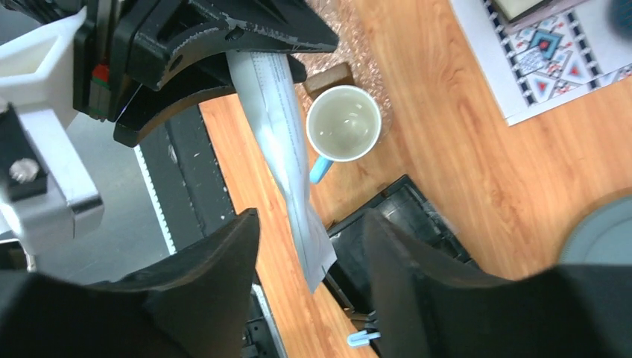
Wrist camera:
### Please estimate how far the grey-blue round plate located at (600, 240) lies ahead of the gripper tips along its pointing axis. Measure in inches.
around 4.4in

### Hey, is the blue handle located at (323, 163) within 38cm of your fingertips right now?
yes

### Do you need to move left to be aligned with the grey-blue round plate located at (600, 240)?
no

